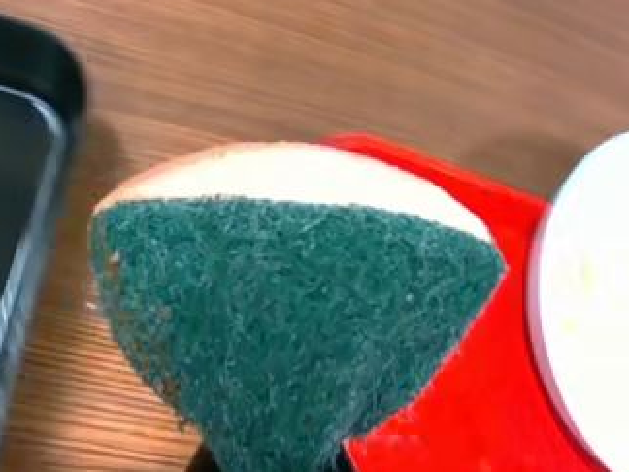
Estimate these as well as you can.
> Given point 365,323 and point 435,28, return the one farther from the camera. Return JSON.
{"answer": "point 435,28"}
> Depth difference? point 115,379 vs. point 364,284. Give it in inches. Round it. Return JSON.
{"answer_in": 6}
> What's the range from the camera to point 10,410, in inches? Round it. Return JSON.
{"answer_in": 8}
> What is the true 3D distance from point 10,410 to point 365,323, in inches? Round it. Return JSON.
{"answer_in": 7}
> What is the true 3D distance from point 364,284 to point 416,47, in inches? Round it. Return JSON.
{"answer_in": 12}
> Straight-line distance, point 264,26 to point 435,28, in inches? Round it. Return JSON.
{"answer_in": 4}
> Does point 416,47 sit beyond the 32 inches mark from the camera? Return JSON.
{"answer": false}
